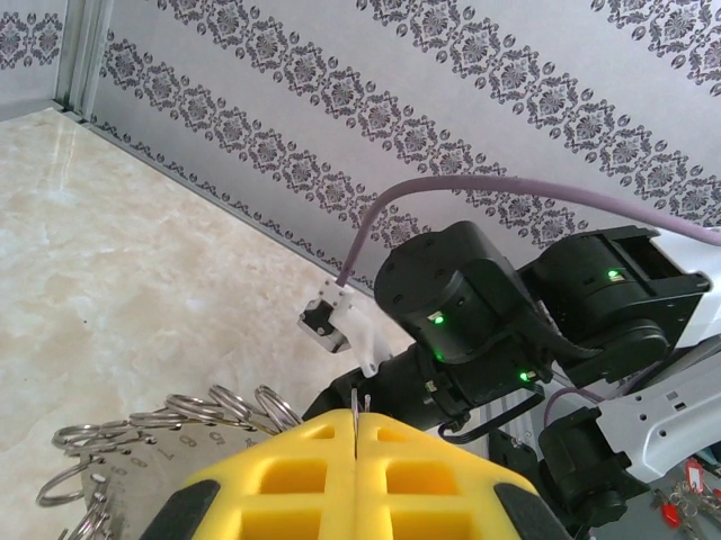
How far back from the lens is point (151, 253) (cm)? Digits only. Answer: 49.8
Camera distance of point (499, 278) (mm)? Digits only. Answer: 230
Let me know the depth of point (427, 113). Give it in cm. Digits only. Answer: 59.8
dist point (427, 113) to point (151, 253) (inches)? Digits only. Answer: 15.5
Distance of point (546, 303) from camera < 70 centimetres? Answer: yes
